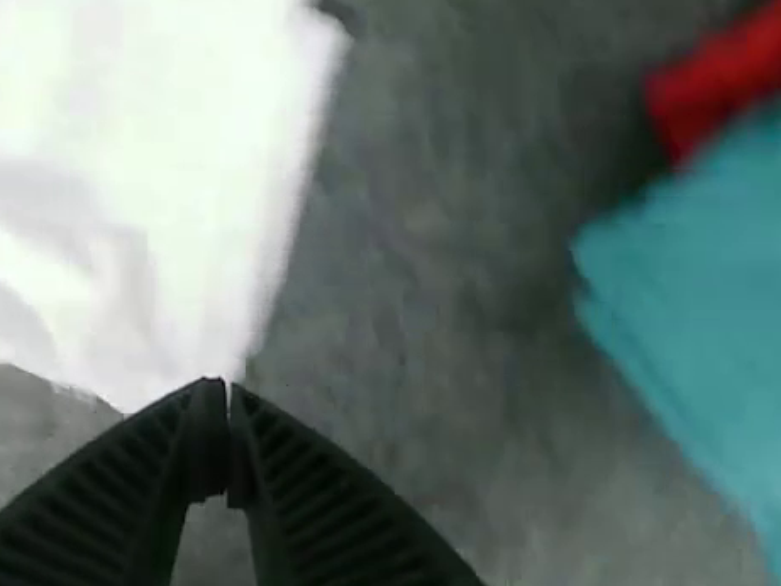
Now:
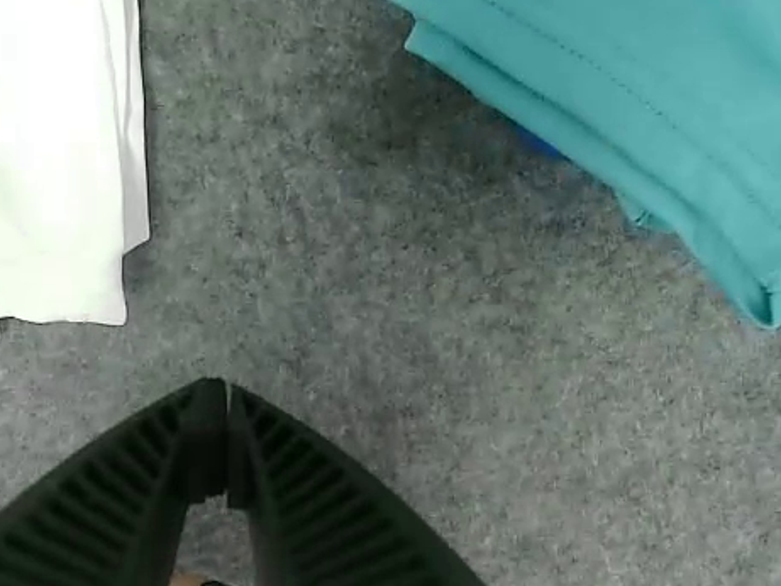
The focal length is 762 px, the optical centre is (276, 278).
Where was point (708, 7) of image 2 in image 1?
out of view
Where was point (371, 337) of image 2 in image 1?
[434, 484]
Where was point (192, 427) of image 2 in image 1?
on the gripper
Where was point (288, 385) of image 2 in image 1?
hidden
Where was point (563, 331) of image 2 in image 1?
[606, 519]
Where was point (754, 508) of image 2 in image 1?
out of view
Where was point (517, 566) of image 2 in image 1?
out of view
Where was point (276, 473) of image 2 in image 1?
on the gripper
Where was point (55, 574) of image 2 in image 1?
on the gripper
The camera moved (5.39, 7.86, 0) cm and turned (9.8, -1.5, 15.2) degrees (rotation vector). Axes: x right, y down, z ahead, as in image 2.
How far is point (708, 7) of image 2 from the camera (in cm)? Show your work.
Same point in image 1: out of view, so can't triangulate
Depth by eye ≈ 18.7 cm
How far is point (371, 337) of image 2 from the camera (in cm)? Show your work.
Same point in image 1: (434, 484)
Lens distortion: small
Without the rotation = (434, 484) rotated by (-9.8, 1.5, -15.2) degrees = (534, 576)
Parallax in y = 576 - 337 = 239 px
Pixels from centre = 576 - 278 = 298 px
Depth = (focal length × move down - pixels from centre × move ahead) / parallax = (762 × 7.86 - 298 × 0) / 239 = (5989.32 - 0) / 239 = 5989.32 / 239 = 25.1 cm
